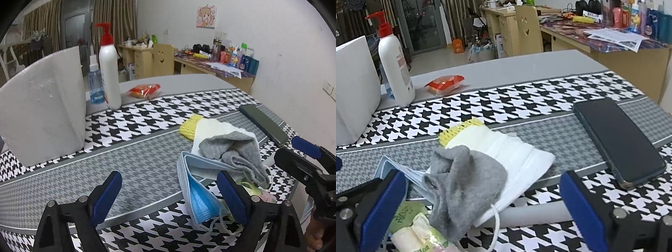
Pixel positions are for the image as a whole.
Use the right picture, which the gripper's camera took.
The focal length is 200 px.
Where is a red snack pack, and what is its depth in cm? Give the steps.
Pixel: (446, 83)
Edge pixels: (429, 92), (462, 76)
Size in pixels = √((462 - 429)² + (92 - 76)²) = 37 px
True size ≈ 7.9 cm
Depth = focal length × true size / size in pixels = 200 × 7.9 / 37 = 42.7 cm
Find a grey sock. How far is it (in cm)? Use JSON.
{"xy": [465, 180], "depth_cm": 16.3}
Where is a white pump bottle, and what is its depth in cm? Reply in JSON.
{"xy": [394, 70], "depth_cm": 34.5}
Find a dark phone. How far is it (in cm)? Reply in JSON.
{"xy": [618, 141], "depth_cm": 20.3}
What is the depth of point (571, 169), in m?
0.20
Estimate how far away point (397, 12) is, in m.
3.27
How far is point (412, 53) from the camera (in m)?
3.79
